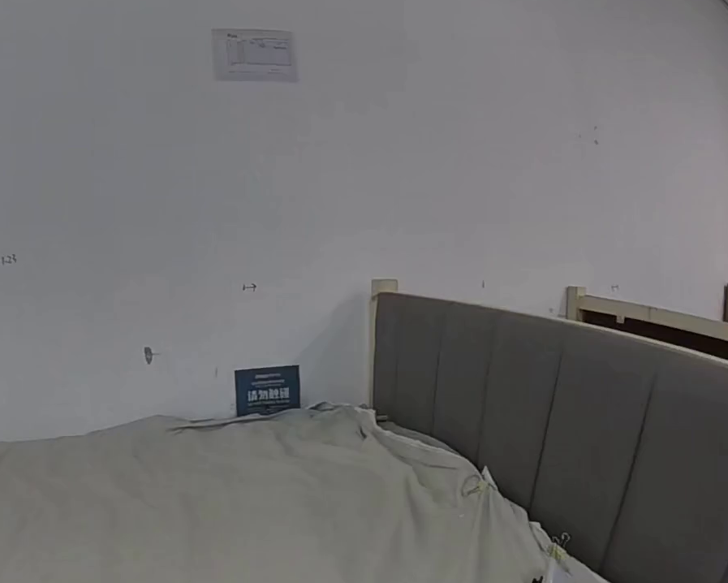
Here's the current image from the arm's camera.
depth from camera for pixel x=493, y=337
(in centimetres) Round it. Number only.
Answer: 77
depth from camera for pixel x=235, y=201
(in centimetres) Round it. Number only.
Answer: 114
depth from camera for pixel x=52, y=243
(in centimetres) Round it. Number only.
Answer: 94
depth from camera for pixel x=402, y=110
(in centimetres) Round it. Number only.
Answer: 134
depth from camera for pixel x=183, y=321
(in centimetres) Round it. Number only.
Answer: 109
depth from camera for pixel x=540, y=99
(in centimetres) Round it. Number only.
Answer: 157
